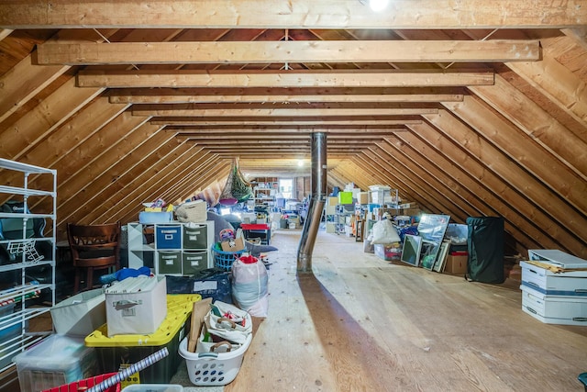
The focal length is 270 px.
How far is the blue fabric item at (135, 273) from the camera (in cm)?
228.5
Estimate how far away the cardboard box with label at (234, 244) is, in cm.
327.5
